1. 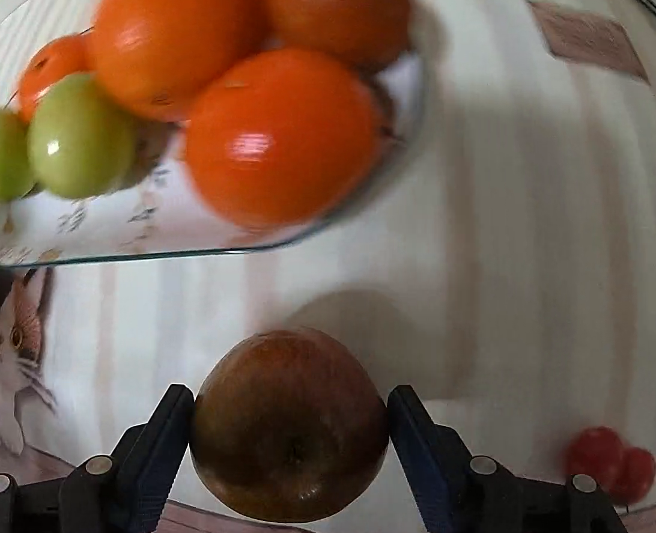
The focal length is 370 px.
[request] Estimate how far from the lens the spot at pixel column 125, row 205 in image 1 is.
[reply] 163mm
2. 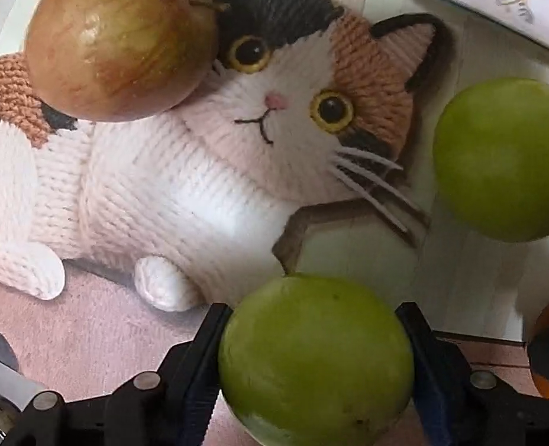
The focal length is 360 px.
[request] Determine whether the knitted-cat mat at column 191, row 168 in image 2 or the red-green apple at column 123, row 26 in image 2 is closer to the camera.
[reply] the red-green apple
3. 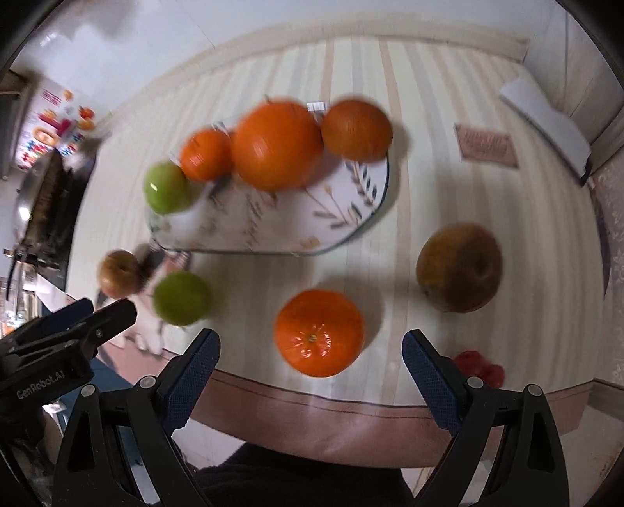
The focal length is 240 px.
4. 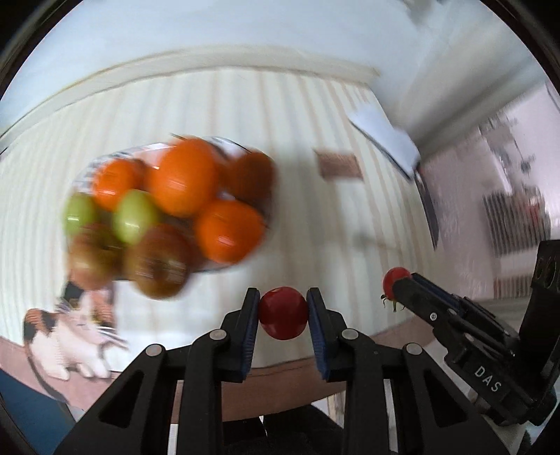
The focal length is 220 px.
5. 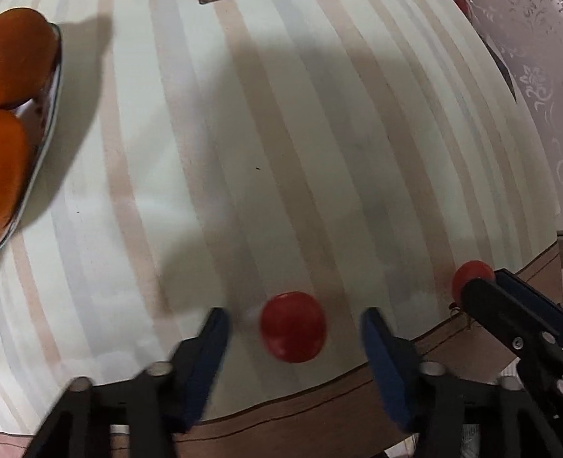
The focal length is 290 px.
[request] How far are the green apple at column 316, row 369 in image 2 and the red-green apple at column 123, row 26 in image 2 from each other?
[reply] 94mm
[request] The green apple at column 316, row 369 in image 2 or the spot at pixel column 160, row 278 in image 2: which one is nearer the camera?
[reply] the green apple at column 316, row 369 in image 2
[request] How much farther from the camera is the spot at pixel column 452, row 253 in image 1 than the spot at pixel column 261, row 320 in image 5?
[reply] 22mm
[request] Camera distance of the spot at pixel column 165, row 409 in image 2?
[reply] 73mm
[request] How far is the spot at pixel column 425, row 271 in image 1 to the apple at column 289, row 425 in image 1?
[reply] 84mm
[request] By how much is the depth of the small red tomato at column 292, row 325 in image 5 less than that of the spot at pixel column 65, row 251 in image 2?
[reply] 22mm
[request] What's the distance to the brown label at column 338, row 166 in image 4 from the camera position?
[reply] 303mm
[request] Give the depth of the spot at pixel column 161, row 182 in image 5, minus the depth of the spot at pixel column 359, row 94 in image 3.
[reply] -109mm
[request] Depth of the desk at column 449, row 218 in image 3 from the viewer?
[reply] 186mm
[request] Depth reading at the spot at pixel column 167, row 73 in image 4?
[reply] 264mm
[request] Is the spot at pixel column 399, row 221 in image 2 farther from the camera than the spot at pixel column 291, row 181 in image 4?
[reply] no
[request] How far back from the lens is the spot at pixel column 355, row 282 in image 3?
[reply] 200mm
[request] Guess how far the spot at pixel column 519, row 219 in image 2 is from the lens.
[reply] 86mm
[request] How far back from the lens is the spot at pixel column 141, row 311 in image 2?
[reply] 139mm
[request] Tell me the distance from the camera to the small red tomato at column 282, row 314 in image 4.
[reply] 111mm
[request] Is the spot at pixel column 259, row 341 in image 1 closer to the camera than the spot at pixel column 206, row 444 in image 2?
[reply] yes
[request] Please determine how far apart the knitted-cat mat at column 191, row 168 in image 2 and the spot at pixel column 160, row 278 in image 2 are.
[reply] 44mm
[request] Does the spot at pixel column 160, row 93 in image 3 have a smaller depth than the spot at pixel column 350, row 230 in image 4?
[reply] no
